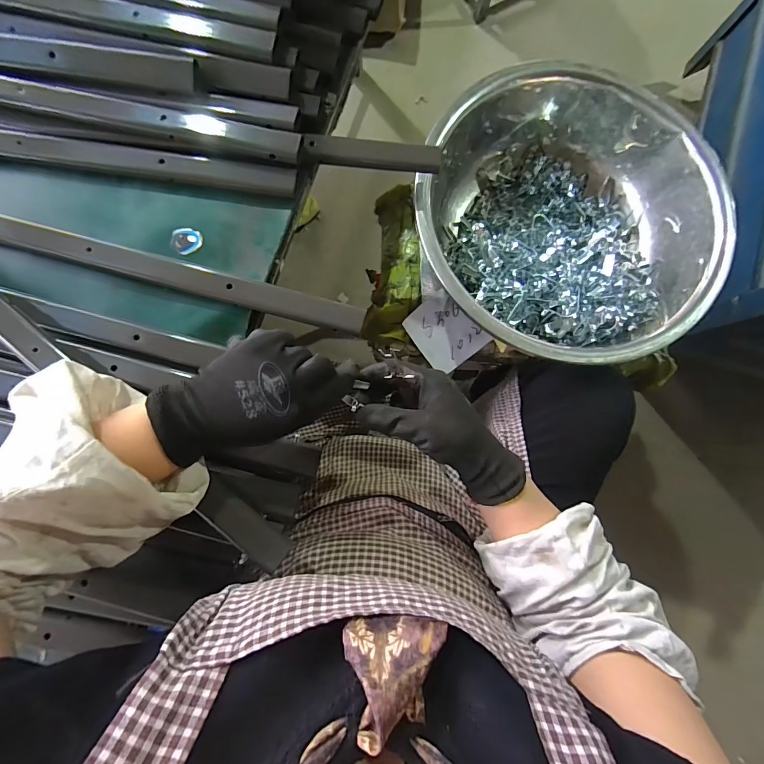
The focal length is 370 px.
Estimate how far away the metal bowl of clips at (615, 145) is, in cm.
49.5
